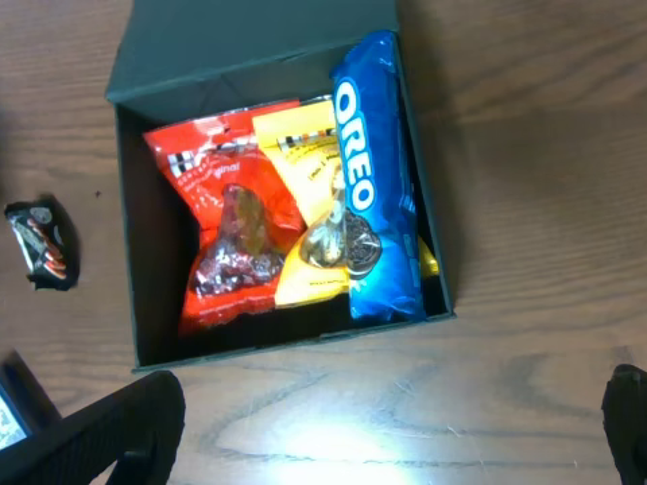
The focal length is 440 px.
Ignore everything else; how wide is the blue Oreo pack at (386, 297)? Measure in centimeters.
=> 3.6cm or so.
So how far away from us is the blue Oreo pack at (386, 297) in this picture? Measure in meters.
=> 0.244m.
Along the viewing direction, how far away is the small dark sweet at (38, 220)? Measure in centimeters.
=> 35.2cm.
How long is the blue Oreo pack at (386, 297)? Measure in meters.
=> Approximately 0.170m.
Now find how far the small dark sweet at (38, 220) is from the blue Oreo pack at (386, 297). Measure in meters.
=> About 0.307m, straight-line.
